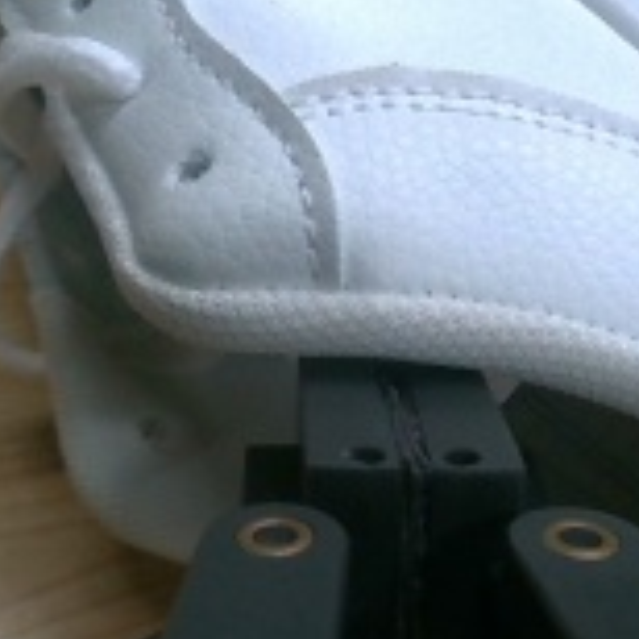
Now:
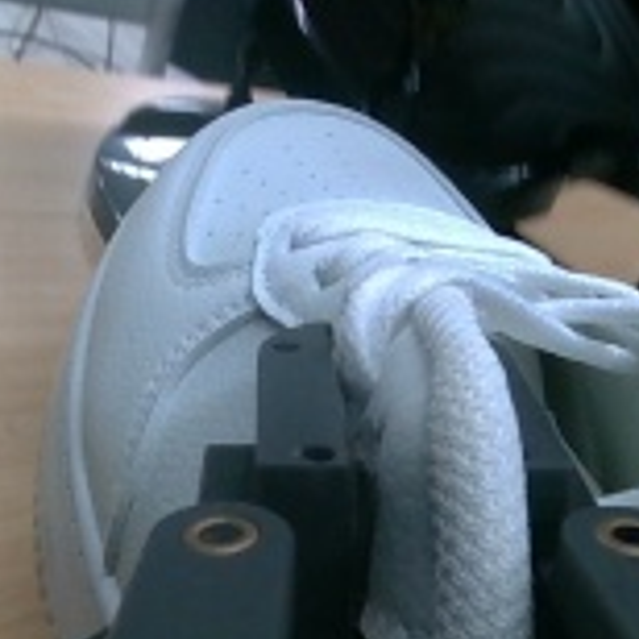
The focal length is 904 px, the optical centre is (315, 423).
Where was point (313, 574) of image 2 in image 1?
on the gripper
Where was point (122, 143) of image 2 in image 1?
out of view
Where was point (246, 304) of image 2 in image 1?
out of view
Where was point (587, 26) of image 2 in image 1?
out of view
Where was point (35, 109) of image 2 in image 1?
out of view
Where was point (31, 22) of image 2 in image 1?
out of view
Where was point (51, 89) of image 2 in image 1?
out of view
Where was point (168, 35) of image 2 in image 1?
out of view
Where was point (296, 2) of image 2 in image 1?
out of view
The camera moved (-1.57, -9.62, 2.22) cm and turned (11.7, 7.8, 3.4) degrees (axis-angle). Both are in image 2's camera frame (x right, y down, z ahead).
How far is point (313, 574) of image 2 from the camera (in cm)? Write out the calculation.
Same point in image 1: it moves with the camera, so can't triangulate
Depth by eye ≈ 8.7 cm
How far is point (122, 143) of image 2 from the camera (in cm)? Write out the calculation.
Same point in image 1: out of view, so can't triangulate
Depth by eye ≈ 42.3 cm
